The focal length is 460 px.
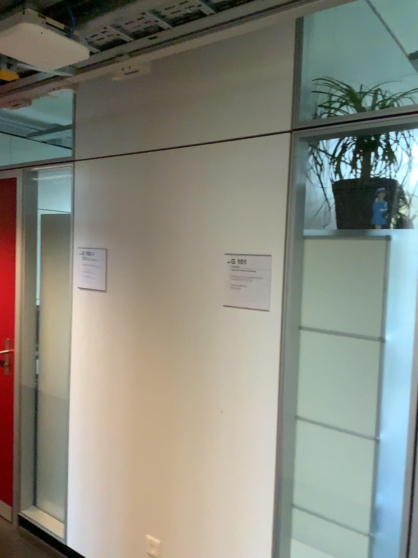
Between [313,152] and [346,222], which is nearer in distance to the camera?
[346,222]

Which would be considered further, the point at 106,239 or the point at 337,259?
the point at 106,239

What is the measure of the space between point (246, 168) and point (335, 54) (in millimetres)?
798

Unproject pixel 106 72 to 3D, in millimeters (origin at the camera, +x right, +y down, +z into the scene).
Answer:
(-358, -707, 1629)

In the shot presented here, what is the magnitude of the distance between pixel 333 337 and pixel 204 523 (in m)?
0.97

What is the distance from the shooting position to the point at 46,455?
2805 mm

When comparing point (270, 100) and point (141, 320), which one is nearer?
point (270, 100)

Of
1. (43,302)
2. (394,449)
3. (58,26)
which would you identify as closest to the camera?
(58,26)

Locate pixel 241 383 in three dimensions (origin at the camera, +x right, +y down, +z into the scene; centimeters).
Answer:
(13, 44, 182)

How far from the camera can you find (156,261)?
2080 mm

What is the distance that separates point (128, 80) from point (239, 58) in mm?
596

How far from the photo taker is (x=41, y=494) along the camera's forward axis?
285 centimetres

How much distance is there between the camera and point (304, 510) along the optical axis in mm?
1792

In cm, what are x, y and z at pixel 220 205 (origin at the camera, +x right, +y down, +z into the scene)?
(5, -27, 187)

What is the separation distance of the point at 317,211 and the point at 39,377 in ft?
6.32

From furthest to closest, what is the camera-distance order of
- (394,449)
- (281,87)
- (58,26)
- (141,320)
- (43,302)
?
(43,302), (141,320), (281,87), (394,449), (58,26)

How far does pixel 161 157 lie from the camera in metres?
2.06

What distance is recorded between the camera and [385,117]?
5.04 feet

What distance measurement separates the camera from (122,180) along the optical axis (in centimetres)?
221

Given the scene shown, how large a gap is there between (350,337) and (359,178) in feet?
2.08

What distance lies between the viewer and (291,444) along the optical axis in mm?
1813

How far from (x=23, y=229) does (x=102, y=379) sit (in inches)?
42.0

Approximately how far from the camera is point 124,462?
2.23m
